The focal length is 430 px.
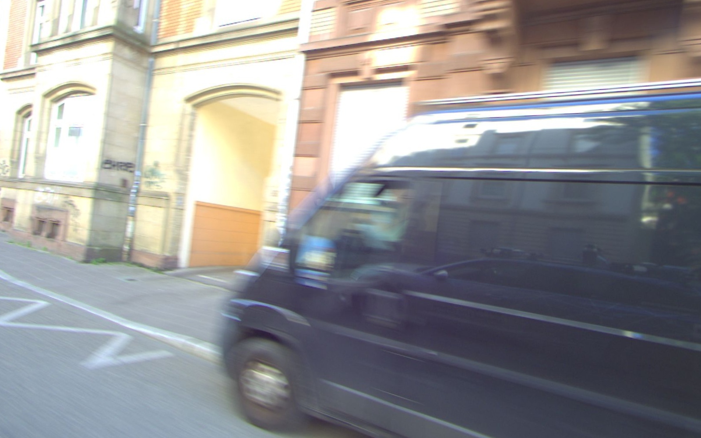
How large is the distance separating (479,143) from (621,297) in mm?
1035

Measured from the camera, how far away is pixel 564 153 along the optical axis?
2.21m

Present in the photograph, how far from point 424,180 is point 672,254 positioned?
4.12 ft

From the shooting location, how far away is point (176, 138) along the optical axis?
10064mm

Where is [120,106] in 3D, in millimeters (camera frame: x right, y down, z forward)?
(-5384, -2542, 10186)

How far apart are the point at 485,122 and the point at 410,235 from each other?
2.45ft

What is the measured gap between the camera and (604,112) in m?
2.19

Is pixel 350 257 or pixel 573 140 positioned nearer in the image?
pixel 573 140

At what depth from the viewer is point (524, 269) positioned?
2.27 meters

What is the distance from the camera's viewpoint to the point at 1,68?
15.3 m

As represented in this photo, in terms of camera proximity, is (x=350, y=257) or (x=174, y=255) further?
(x=174, y=255)

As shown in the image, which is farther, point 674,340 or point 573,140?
point 573,140

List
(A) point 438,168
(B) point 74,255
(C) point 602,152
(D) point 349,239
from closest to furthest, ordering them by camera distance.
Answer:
(C) point 602,152
(A) point 438,168
(D) point 349,239
(B) point 74,255

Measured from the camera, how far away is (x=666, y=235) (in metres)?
1.95

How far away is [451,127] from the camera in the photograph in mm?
2588

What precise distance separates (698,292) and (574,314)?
1.63 ft

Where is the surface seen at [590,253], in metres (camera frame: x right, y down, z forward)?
(1.18, 0.16, 2.12)

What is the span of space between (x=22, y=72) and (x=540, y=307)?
17393mm

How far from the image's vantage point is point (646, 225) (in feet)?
6.60

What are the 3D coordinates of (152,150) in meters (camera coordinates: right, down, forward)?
(-4.79, -1.59, 10.50)

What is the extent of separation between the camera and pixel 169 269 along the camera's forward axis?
988 centimetres

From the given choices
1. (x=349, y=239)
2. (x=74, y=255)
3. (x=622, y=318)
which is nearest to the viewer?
(x=622, y=318)

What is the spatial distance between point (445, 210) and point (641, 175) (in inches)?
37.5
